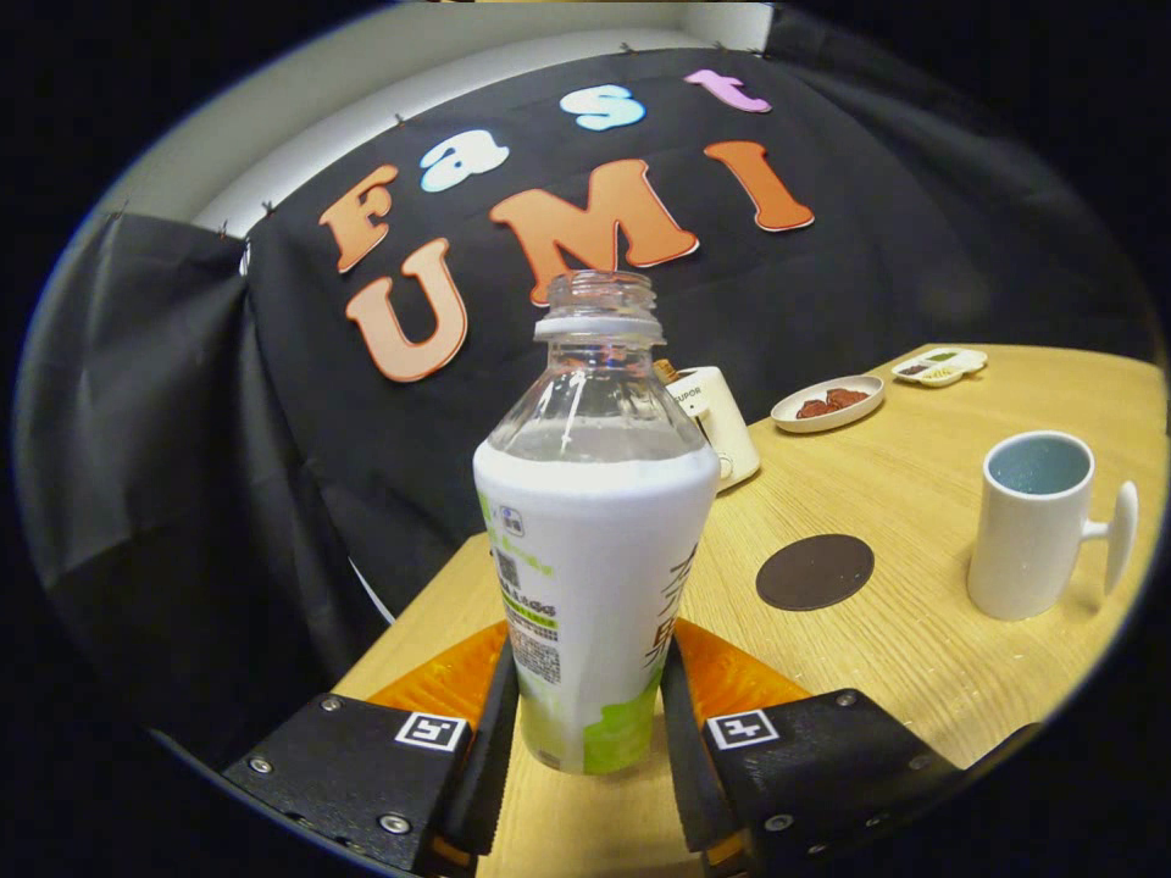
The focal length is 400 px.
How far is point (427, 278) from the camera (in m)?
0.752
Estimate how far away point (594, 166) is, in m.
0.657
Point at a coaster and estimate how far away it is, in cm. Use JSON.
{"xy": [815, 572], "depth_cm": 22.7}
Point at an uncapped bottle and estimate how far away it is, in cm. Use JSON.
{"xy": [594, 538], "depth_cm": 7.7}
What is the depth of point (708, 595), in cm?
26.1
